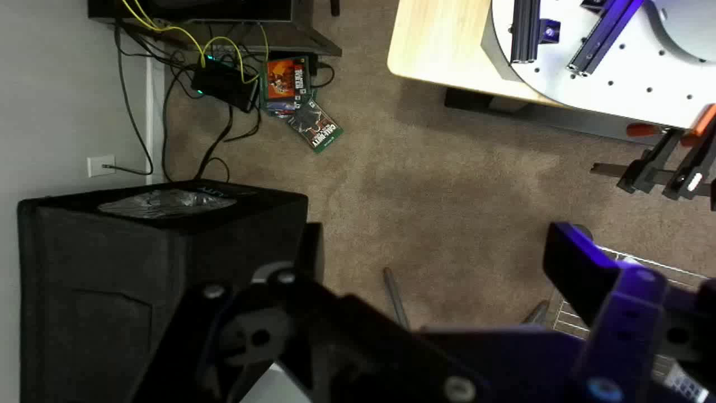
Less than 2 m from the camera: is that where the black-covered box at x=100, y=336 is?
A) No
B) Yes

B) Yes

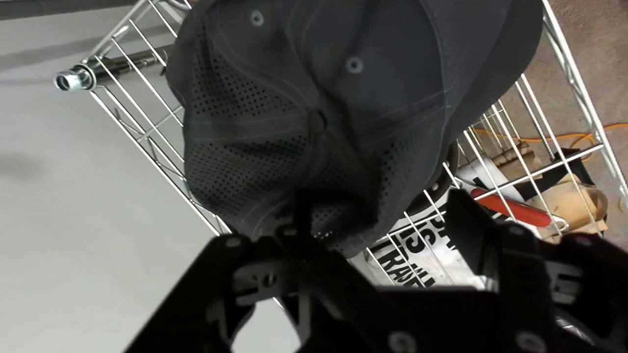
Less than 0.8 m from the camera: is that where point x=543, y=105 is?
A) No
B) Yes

A) No

